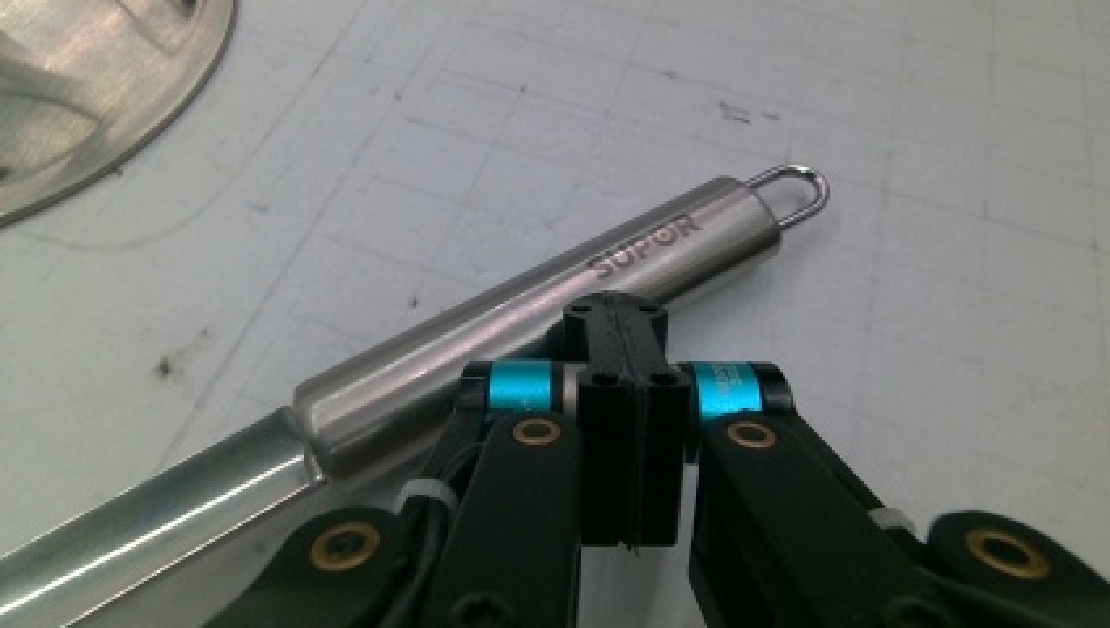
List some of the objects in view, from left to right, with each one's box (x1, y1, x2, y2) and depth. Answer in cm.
- round metal object: [0, 0, 236, 225]; 14.8 cm
- stainless steel utensil: [0, 165, 830, 625]; 9.3 cm
- round metal object: [309, 521, 380, 573]; 6.1 cm
- round metal object: [513, 419, 560, 447]; 7.6 cm
- round metal object: [728, 421, 778, 450]; 7.8 cm
- round metal object: [966, 529, 1050, 581]; 6.0 cm

